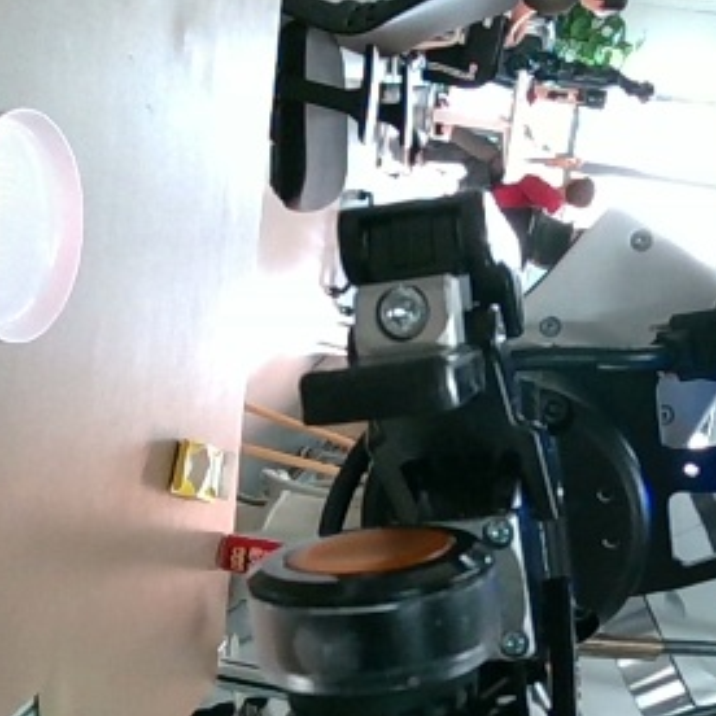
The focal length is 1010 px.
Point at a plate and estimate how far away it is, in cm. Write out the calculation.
Location: (11, 208)
Opposite edges: (11, 112), (11, 341)
Size in the image = 341 - 112 = 229 px
Actual size ≈ 18.0 cm
Depth = focal length × actual size / size in the image = 1010 × 18.0 / 229 = 79.4 cm
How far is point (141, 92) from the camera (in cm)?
100.7
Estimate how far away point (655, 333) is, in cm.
22.3
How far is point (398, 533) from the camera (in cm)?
16.3
